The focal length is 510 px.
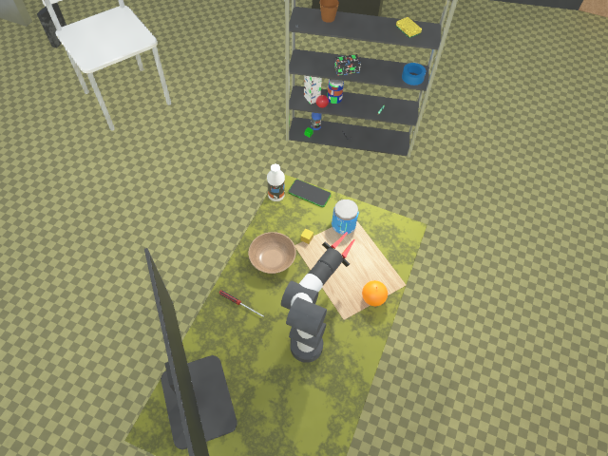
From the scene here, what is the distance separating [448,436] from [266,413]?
1139 mm

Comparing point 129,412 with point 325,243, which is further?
point 129,412

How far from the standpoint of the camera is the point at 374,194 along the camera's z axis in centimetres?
286.2

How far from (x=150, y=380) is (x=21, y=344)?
2.093ft

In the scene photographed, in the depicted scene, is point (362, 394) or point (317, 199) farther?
point (317, 199)

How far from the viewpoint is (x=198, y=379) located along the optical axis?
55.96 inches

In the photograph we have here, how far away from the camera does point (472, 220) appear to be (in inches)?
109.49

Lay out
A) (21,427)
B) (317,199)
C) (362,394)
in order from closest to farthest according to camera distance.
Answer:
(362,394)
(317,199)
(21,427)

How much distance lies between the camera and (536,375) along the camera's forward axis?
2.330 meters

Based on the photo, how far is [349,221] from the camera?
163.3 centimetres

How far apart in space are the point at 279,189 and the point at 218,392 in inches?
26.69

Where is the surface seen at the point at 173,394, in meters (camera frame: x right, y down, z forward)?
(-0.357, 0.456, 1.398)

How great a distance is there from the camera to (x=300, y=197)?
1769 mm

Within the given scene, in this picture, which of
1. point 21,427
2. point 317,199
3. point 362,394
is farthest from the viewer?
point 21,427

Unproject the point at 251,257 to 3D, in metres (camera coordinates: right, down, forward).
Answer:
(-0.166, 0.094, 1.604)

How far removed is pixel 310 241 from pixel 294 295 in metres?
0.373

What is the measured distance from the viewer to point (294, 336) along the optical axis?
4.460 ft

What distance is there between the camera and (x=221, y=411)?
1.376 meters

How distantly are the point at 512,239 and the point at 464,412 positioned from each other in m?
0.980

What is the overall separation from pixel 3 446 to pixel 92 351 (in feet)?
1.614

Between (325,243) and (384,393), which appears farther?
(384,393)

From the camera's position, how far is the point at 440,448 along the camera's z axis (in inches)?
84.73

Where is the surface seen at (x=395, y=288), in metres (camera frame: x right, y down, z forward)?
(0.287, 0.189, 1.597)
